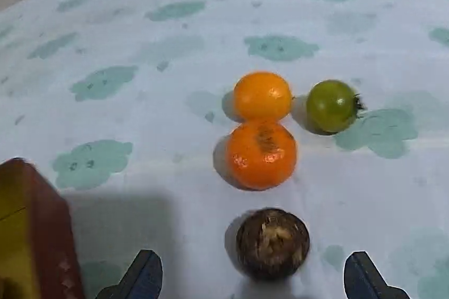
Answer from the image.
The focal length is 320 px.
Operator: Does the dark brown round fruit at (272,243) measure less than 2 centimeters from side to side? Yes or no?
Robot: no
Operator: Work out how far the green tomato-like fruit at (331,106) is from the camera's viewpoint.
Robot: about 20.0 centimeters
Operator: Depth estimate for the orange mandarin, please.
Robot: about 17.5 centimeters
